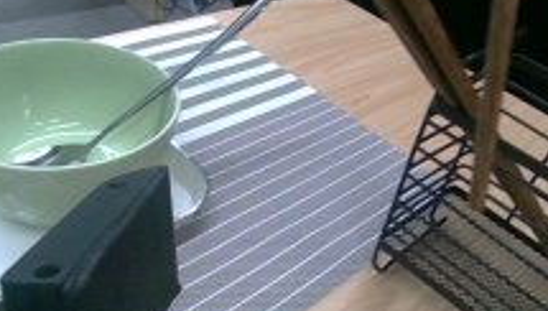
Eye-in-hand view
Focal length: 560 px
**Question:** Estimate depth: the surface at [309, 75]. Report lengths in meters.
**Answer:** 0.489

**Question:** Please tell me the depth of the surface at [388, 77] as seen from the camera. Report lengths in meters.
**Answer:** 0.509

**Question:** From the camera's point of view, is the surface at [386, 80] more than 1 m away? Answer yes or no.
**Answer:** No

**Question:** camera to the surface at [279, 8] distance pls
Report lengths in meters.
**Answer:** 0.588

